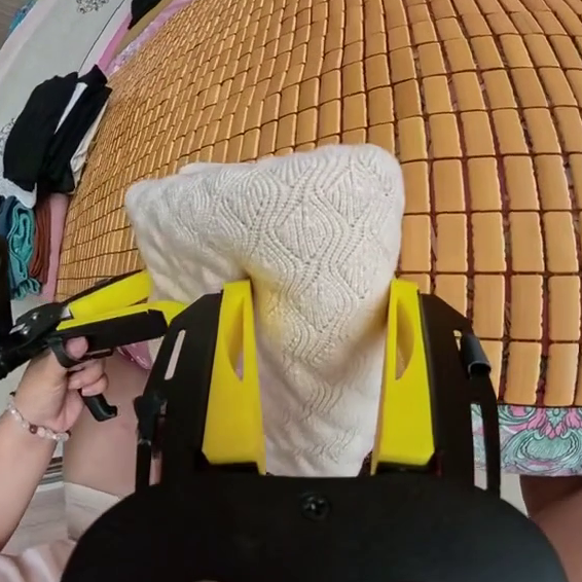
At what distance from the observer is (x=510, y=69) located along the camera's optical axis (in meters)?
0.130

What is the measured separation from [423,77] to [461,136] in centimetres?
6.4

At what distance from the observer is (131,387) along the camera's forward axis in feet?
1.281

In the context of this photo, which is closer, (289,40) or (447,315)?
(447,315)

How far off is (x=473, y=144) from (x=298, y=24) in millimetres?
270

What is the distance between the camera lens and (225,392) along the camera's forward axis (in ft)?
0.243

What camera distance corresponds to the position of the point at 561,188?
11.5 centimetres

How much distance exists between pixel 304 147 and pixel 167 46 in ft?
1.837

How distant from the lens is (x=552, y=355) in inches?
4.53

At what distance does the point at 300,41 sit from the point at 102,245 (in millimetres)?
440

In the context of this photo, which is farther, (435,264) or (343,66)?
(343,66)

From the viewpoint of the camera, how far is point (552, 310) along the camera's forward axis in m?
0.117

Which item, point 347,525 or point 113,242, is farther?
point 113,242

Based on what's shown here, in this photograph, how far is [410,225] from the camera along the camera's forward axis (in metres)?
0.169

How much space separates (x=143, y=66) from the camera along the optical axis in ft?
1.716

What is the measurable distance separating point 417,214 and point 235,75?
30.3 cm

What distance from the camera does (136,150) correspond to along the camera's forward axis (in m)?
0.423

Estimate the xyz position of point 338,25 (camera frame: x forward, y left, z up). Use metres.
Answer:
(0.219, -0.043, 0.277)

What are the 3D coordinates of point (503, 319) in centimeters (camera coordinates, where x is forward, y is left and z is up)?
(13.4, -11.9, -1.7)

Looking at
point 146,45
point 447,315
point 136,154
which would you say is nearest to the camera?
point 447,315

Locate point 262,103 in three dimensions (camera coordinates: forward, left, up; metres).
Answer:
(0.262, 0.033, 0.194)

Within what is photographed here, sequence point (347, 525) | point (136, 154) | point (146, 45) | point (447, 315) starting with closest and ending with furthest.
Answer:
point (347, 525), point (447, 315), point (136, 154), point (146, 45)

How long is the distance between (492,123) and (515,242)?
0.084 meters
